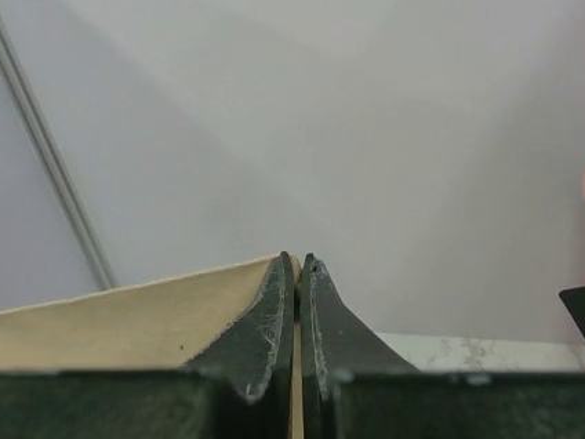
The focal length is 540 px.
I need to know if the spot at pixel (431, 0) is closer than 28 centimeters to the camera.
Nope
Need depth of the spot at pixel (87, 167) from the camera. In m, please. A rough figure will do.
Estimated at 1.08 meters.
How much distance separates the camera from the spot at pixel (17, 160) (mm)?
Approximately 1041 millimeters.
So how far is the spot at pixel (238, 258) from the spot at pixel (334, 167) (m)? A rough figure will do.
Around 0.30 meters.
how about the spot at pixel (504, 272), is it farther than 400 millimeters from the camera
Yep
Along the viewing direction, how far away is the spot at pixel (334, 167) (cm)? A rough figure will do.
That's 87 centimeters.
